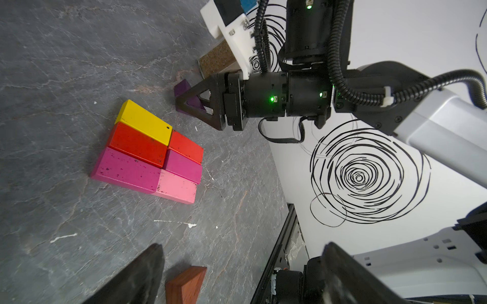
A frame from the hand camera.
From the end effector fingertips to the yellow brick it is 18.8 centimeters.
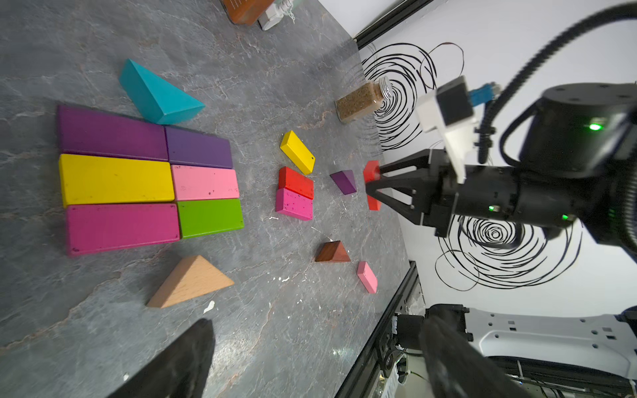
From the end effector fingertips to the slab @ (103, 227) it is 15.0 centimeters.
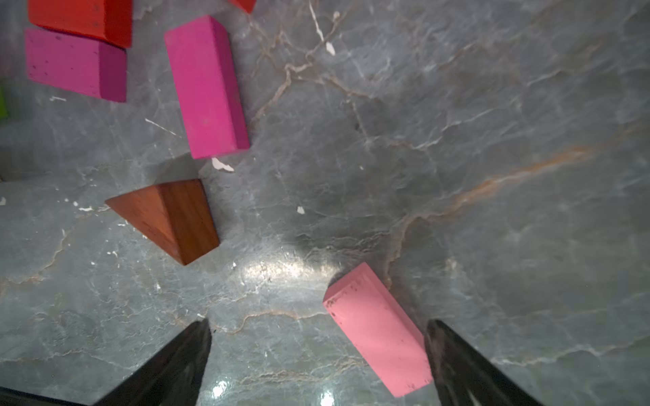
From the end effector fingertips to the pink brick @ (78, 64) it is 19.1 centimeters.
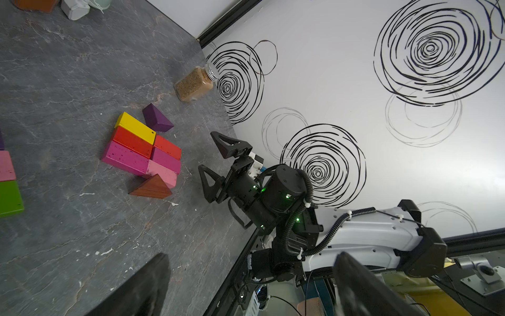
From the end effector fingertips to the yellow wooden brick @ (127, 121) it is 31.0 centimeters.
